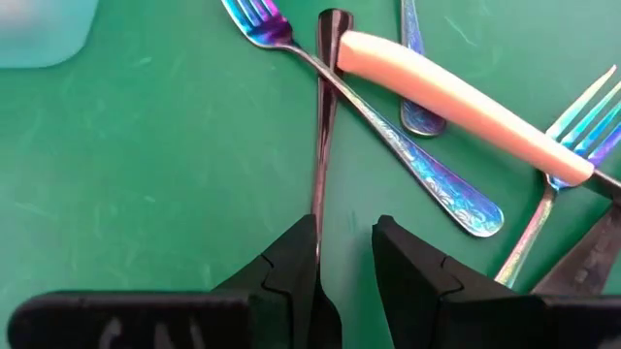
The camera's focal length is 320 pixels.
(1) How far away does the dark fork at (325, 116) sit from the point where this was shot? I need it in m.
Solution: about 0.130 m
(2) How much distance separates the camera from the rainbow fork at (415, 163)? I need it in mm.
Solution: about 124 mm
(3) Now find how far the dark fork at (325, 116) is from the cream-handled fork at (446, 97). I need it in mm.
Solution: about 47 mm
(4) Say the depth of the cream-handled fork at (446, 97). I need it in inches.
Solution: about 4.6 in
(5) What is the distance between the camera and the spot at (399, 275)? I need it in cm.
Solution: about 7.8 cm
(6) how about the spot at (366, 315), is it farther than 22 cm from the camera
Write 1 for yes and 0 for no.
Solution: 0
